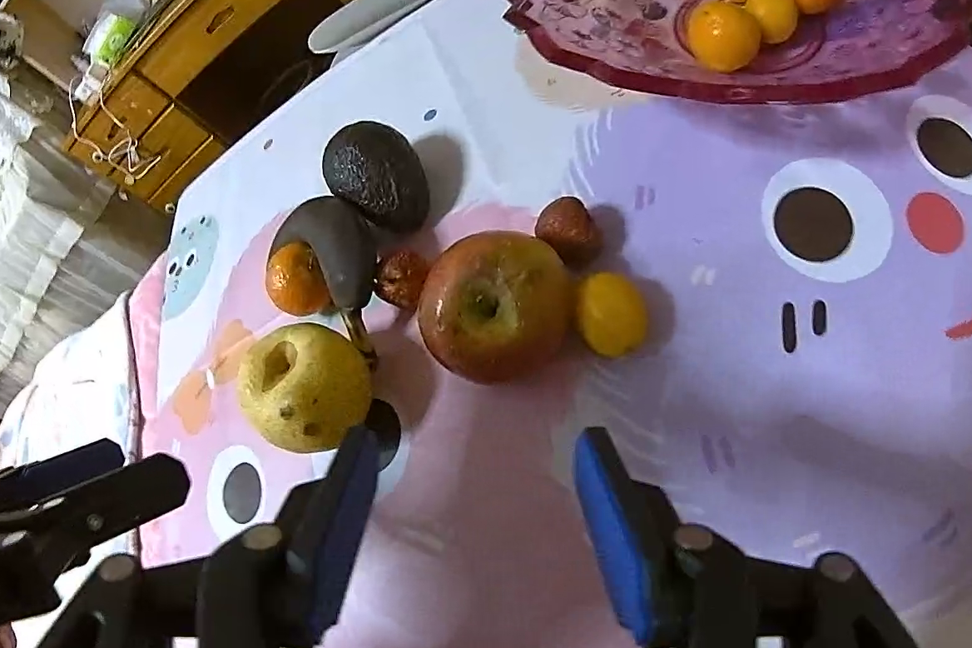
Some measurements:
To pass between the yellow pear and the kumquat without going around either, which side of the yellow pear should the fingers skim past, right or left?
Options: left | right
right
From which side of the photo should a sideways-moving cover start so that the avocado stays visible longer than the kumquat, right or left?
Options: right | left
right
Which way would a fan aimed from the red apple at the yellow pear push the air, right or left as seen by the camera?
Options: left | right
left
